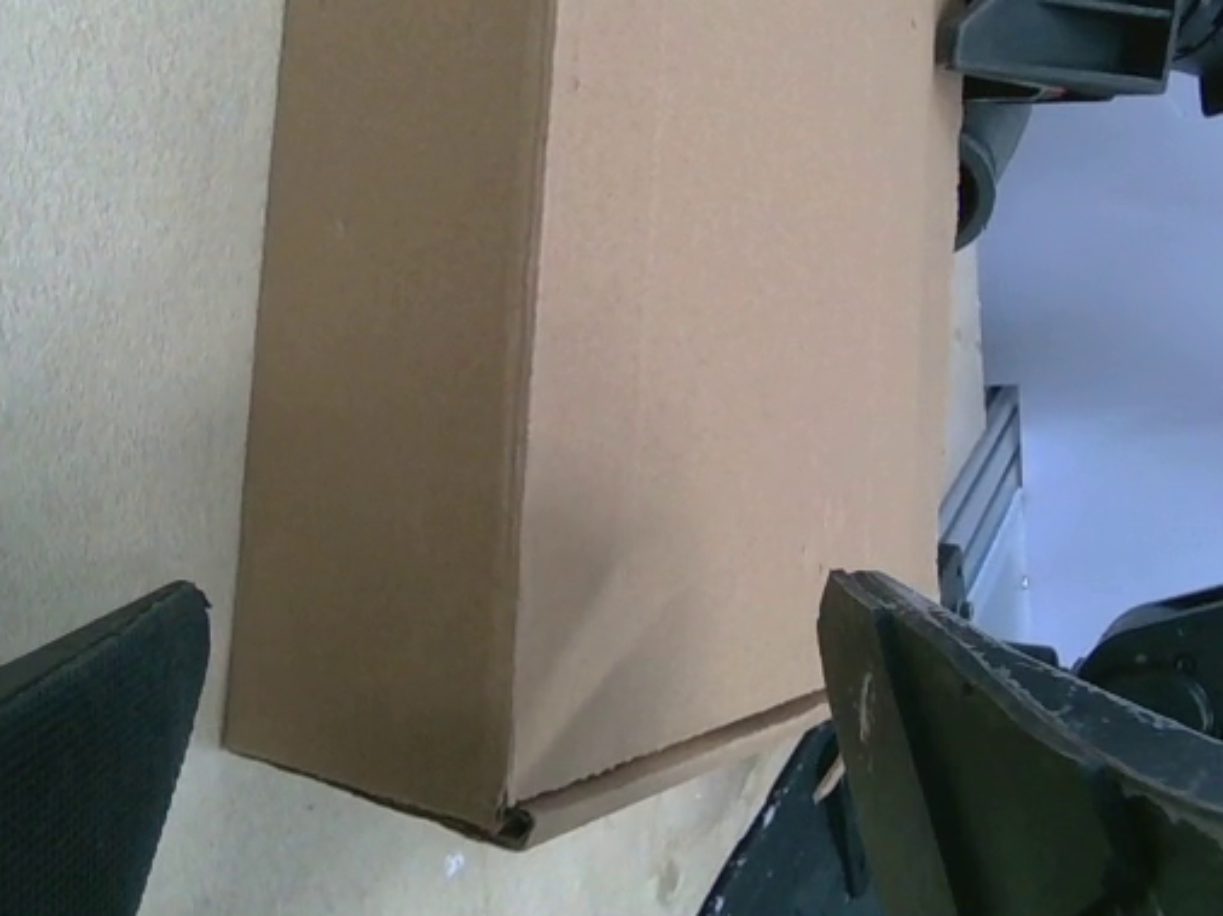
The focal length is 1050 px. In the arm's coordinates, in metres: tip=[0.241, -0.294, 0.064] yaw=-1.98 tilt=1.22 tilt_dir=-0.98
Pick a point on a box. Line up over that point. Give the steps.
Box: pixel (600, 412)
Spot straight below the gripper: (529, 587)
Error right in the picture: about 0.014 m
Error up in the picture: about 0.026 m
Picture right, in the arm's axes = (cos(yaw), sin(yaw)) = (cos(-1.98), sin(-1.98)) = (-0.398, -0.917)
Picture up, in the arm's axes = (-sin(yaw), cos(yaw)) = (0.917, -0.398)
Move = error right * picture right + error up * picture up = 0.014 * (-0.398, -0.917) + 0.026 * (0.917, -0.398) = (0.018, -0.023) m
New position = tip + move = (0.241, -0.294) + (0.018, -0.023) = (0.259, -0.317) m
Distance to move = sqrt(0.018^2 + (-0.023)^2) = 0.029 m
Lined up to begin with (within 0.02 m)? 0.029 >= 0.02, so no
